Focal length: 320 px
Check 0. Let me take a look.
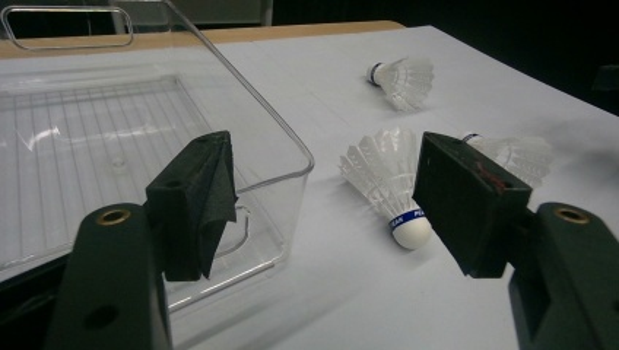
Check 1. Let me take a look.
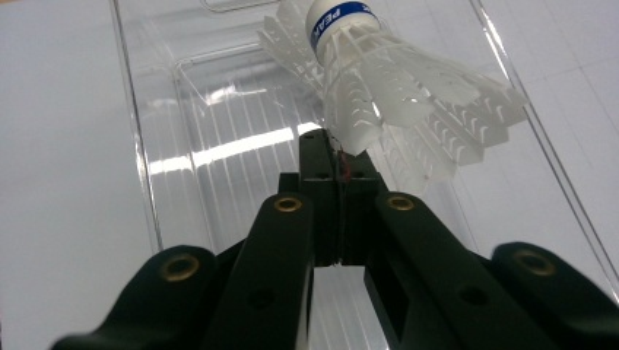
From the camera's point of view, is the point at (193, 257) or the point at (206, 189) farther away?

The point at (206, 189)

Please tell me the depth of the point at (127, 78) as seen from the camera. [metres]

Approximately 0.204 m

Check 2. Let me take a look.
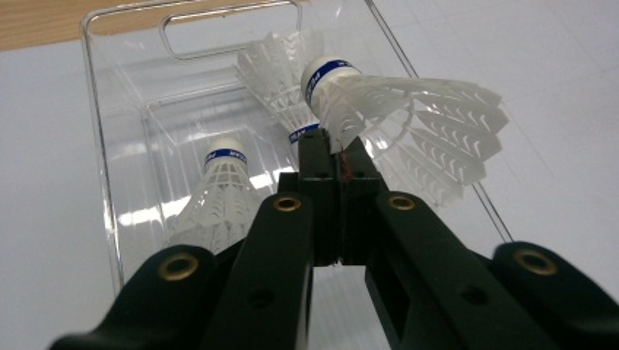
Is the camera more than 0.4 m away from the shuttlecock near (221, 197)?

No

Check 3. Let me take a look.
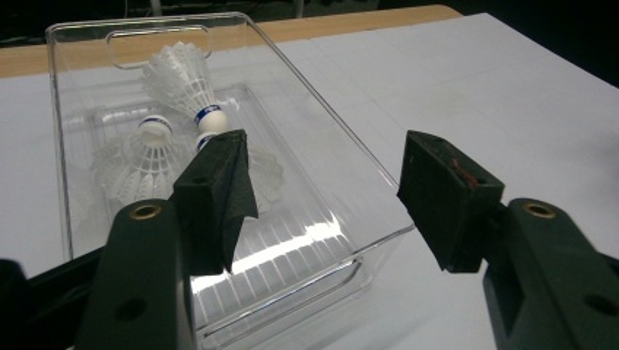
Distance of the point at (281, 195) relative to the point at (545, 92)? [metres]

Approximately 0.422 m

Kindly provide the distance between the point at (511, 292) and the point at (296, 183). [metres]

Approximately 0.211 m

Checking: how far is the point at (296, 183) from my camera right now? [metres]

Approximately 0.270 m

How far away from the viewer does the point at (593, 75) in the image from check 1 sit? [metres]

Approximately 0.228 m

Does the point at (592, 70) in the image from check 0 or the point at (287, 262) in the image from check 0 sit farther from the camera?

The point at (592, 70) in the image from check 0

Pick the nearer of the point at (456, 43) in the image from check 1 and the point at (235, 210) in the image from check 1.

The point at (235, 210) in the image from check 1

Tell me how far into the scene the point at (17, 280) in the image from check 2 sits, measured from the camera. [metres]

Approximately 0.177 m

